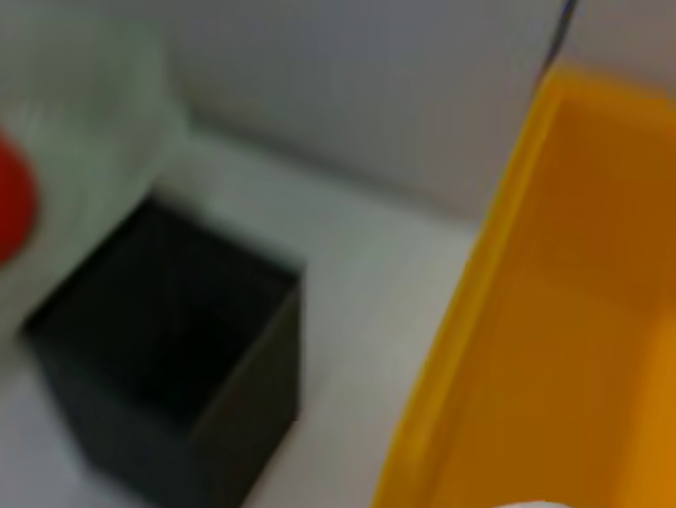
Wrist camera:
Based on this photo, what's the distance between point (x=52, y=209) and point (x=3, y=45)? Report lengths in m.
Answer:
0.113 m.
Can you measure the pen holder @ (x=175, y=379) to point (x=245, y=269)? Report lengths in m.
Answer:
0.084 m.
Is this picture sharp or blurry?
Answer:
The whole picture is blurry, with soft edges and little fine detail.
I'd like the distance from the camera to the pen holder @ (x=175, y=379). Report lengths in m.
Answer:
0.359 m.
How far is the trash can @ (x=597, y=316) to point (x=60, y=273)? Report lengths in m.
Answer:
0.276 m.
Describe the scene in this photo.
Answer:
A black, open-topped square container stands on a pale surface, with part of a large yellow-orange bin to its right. At the left edge there is a rounded red object near something pale and translucent. A plain grey wall or panel runs behind them.
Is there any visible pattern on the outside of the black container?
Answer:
No, it looks plain.
